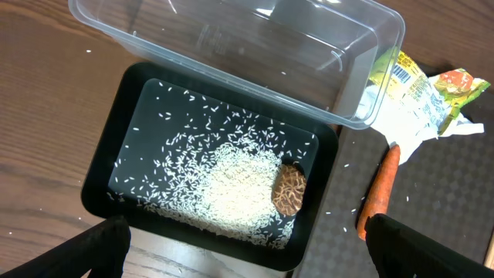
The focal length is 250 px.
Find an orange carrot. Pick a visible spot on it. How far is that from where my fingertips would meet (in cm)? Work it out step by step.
Where the fingertips would meet: at (246, 228), depth ≈ 9.5 cm
Orange carrot: at (380, 192), depth ≈ 33.3 cm
Ahead = object depth - fingertip depth = 33.3 - 9.5 = 23.8 cm
Right of the fingertips ≈ 17.6 cm
Down from the fingertips ≈ 3.8 cm
Distance = √(ahead² + right² + down²) = √(23.8² + 17.6² + 3.8²) = 29.8 cm
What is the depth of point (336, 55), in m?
0.35
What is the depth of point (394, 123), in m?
0.34
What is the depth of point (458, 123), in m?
0.35
